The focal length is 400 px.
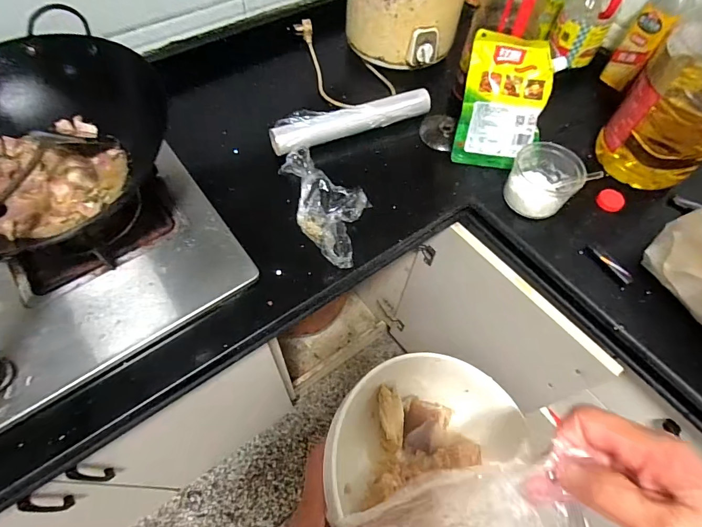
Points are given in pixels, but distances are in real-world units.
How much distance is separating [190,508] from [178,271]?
85.0 centimetres

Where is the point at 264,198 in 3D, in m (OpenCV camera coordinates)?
(-0.140, -0.106, 0.648)

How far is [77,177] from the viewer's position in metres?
0.532

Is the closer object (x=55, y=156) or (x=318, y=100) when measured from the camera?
(x=55, y=156)

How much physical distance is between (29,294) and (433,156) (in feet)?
2.142

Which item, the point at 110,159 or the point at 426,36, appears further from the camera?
the point at 426,36

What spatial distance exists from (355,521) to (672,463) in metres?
0.187

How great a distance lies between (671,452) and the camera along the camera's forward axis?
21.7 cm

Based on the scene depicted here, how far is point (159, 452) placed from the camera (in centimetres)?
105.0

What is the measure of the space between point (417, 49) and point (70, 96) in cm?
58.0

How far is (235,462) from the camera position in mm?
1141

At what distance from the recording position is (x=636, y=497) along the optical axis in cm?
21.3

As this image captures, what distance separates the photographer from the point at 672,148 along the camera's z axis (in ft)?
2.141

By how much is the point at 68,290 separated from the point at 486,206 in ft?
2.082

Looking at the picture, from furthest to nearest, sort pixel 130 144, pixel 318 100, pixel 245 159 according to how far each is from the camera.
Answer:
pixel 318 100 > pixel 245 159 > pixel 130 144

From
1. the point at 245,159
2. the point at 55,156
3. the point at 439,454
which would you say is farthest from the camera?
the point at 245,159

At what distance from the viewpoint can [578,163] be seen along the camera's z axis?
0.611 metres

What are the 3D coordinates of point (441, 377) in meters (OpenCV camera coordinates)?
(0.084, 0.105, 0.370)

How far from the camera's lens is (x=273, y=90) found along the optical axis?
2.564ft

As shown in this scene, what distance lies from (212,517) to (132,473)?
0.246 meters

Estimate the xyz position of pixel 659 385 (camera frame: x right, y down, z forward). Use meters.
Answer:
(0.434, 0.171, 0.561)

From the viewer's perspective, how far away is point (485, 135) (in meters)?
0.682

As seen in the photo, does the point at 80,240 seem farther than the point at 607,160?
No
